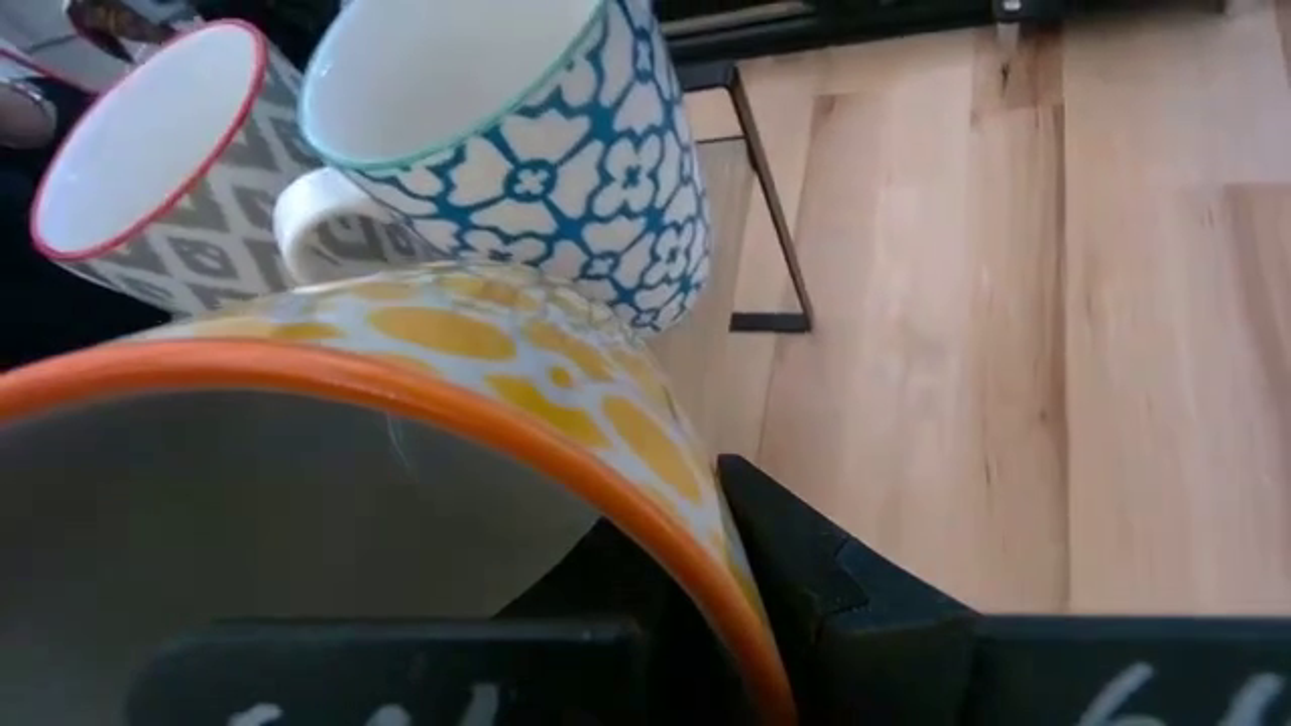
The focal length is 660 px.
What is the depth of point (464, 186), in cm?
13.9
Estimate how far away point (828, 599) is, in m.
0.06
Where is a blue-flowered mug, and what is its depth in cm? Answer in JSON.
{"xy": [495, 113], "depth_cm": 12.8}
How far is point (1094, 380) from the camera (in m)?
0.30
